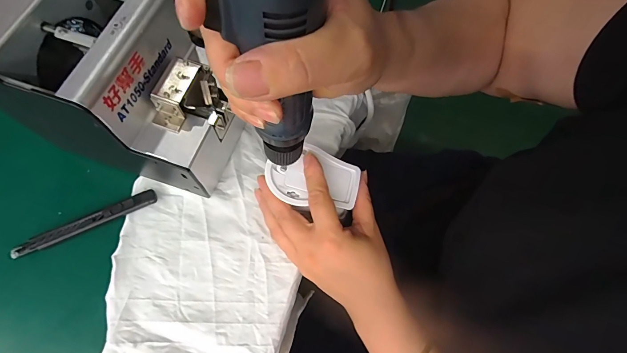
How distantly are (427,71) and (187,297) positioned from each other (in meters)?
0.289

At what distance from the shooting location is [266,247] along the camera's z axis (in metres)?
0.340

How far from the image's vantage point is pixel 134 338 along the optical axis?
30.2 cm

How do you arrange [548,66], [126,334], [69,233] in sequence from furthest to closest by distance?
1. [69,233]
2. [126,334]
3. [548,66]

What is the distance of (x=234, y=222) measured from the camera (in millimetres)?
349

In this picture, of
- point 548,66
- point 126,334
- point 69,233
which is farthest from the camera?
point 69,233

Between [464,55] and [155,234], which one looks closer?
[464,55]

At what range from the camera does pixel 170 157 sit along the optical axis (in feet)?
1.164

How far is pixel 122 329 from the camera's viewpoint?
302 millimetres

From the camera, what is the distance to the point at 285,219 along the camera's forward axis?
30.5 cm

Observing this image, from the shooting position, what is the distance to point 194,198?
0.354 m

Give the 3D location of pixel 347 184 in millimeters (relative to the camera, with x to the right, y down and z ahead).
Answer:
(33, 7, 322)

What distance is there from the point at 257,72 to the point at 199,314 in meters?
0.258

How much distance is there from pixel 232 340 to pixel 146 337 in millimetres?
77

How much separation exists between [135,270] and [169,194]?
8.1cm

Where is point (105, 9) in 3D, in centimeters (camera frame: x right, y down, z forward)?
(-19.5, -15.7, 31.6)

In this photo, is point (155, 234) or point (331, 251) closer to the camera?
point (331, 251)

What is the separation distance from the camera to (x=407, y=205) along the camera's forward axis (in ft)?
1.692

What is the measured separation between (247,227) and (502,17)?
0.304m

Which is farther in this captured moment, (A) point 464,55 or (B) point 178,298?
(B) point 178,298

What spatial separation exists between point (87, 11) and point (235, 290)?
0.291 metres

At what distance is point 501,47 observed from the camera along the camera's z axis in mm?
282

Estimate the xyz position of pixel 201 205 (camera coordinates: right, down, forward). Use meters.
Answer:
(-0.117, 0.030, 0.351)
